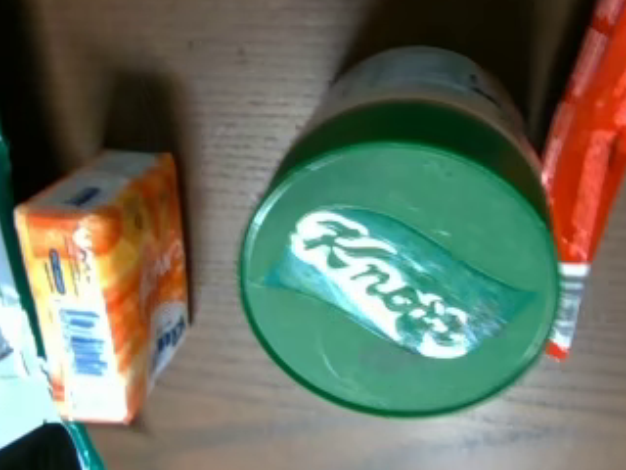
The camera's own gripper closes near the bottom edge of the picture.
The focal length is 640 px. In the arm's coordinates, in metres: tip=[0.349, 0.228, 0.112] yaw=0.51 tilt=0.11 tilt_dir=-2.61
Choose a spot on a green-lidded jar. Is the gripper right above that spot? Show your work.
Green-lidded jar: at (400, 263)
Where the gripper would land: (405, 326)
Offset right in the image ≈ -0.001 m
Offset up in the image ≈ 0.014 m
Image right, in the arm's axes = (cos(yaw), sin(yaw)) = (cos(0.51), sin(0.51)) = (0.873, 0.488)
Image up, in the arm's axes = (-sin(yaw), cos(yaw)) = (-0.488, 0.873)
Move = offset right × image right + offset up × image up = -0.001 × (0.873, 0.488) + 0.014 × (-0.488, 0.873) = (-0.008, 0.012) m
Goal = tip + move = (0.349, 0.228) + (-0.008, 0.012) = (0.341, 0.240) m
Length of the move = √((-0.008)² + 0.012²) = 0.014 m
Lined up (within 0.02 m)? 0.014 < 0.02, so yes
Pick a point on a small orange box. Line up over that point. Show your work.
Small orange box: at (100, 224)
Where the gripper would land: (405, 326)
Offset right in the image ≈ -0.086 m
Offset up in the image ≈ 0.001 m
Image right, in the arm's axes = (cos(yaw), sin(yaw)) = (cos(0.51), sin(0.51)) = (0.873, 0.488)
Image up, in the arm's axes = (-sin(yaw), cos(yaw)) = (-0.488, 0.873)
Move = offset right × image right + offset up × image up = -0.086 × (0.873, 0.488) + 0.001 × (-0.488, 0.873) = (-0.076, -0.041) m
Goal = tip + move = (0.349, 0.228) + (-0.076, -0.041) = (0.273, 0.187) m
Length of the move = √((-0.076)² + (-0.041)²) = 0.086 m
Lined up before moving (within 0.02 m)? 0.086 ≥ 0.02, so no
